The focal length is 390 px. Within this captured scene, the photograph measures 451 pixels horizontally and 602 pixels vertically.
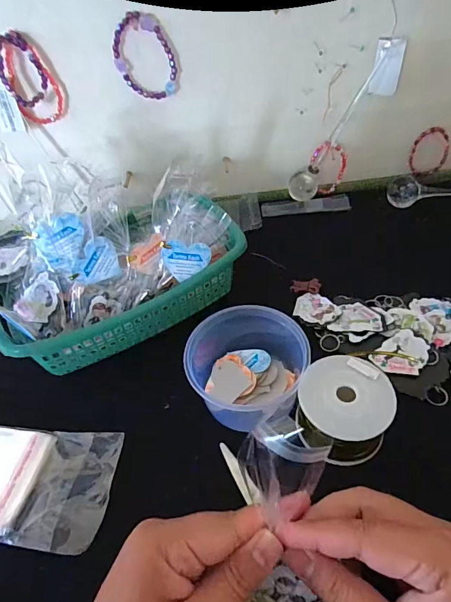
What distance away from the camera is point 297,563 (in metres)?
0.208

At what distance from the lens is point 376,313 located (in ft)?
1.244

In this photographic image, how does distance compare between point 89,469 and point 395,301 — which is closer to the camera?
point 89,469

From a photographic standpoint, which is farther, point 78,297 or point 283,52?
point 283,52

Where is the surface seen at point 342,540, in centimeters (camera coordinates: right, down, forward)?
(5.8, 11.9, 19.6)

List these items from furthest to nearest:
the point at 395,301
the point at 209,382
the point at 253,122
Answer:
the point at 253,122 → the point at 395,301 → the point at 209,382

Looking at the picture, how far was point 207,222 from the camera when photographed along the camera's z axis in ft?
1.272

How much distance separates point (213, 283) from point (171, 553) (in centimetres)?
24.7

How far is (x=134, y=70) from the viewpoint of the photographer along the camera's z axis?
0.435 m

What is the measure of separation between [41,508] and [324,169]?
1.573 ft

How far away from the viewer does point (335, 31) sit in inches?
16.79

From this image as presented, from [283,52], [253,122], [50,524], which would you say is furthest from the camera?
[253,122]

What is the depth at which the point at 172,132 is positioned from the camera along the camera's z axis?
1.606 ft

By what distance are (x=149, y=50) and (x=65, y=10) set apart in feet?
0.319

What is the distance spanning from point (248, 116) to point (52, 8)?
23.7 centimetres

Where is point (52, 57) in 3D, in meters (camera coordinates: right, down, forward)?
(-0.192, -0.272, 0.437)

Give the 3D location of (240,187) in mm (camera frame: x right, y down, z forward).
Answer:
(21, -157, 542)

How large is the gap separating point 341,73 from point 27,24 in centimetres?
34.7

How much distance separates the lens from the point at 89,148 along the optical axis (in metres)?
0.500

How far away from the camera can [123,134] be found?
49.5 cm

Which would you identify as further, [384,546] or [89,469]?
[89,469]

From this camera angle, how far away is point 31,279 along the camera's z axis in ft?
1.195

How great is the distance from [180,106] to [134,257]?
22.4cm
